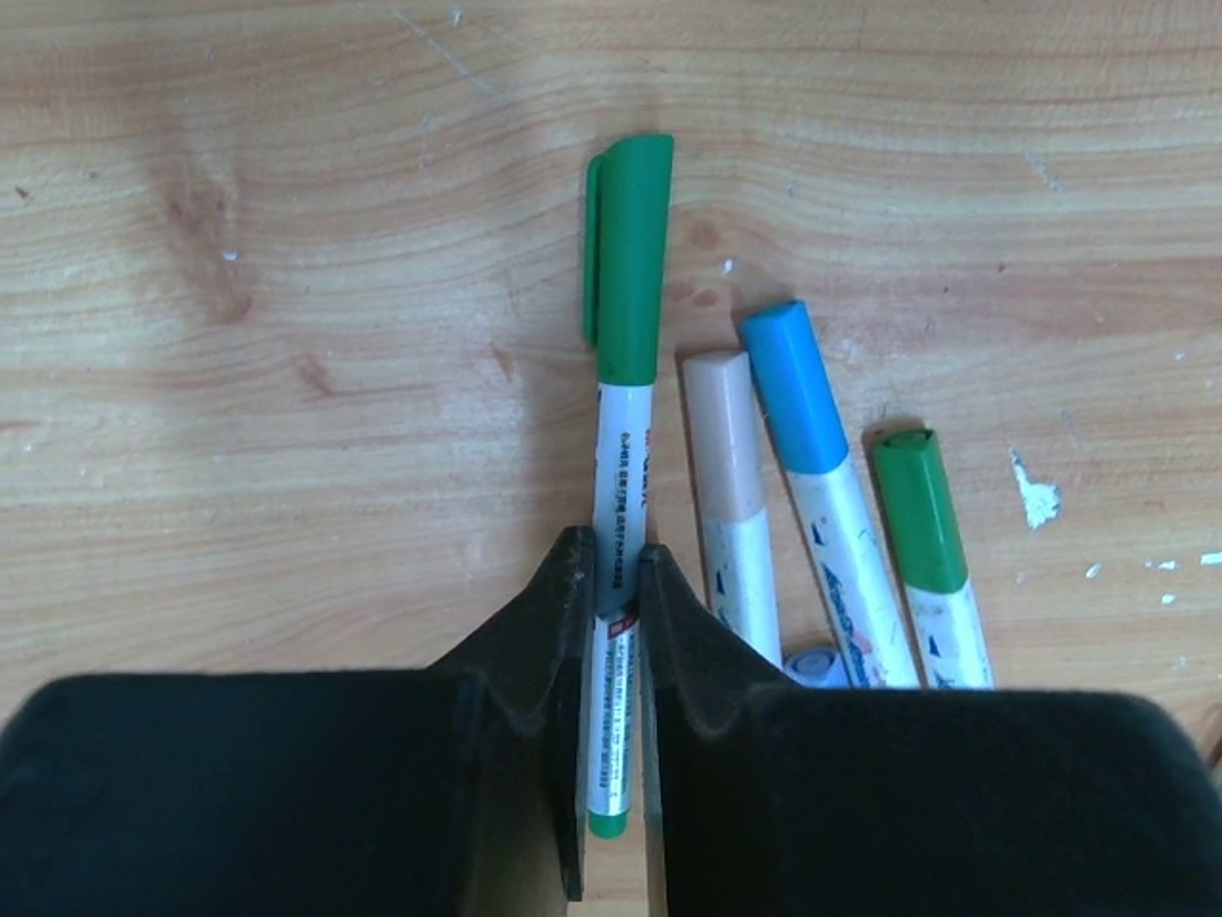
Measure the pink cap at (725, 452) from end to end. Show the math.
Physical size ≈ 3.2 cm
Edges: (714, 352), (734, 521)
Apparent size = √((734 - 714)² + (521 - 352)²) = 170 px
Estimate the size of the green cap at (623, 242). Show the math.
Physical size ≈ 4.0 cm
Edges: (613, 382), (632, 138)
Apparent size = √((632 - 613)² + (382 - 138)²) = 245 px
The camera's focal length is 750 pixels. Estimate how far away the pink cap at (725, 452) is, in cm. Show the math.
Distance from the camera = focal length · physical size / apparent size = 750 · 3.2 / 170 = 14.1 cm
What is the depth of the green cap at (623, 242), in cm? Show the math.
Distance from the camera = focal length · physical size / apparent size = 750 · 4.0 / 245 = 12.2 cm
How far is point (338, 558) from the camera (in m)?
0.154
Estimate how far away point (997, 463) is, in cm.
14.7
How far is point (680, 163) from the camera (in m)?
0.132
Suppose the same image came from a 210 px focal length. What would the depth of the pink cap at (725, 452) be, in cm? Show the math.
Distance from the camera = focal length · physical size / apparent size = 210 · 3.2 / 170 = 4.0 cm
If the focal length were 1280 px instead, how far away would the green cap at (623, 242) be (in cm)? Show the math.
Distance from the camera = focal length · physical size / apparent size = 1280 · 4.0 / 245 = 20.9 cm
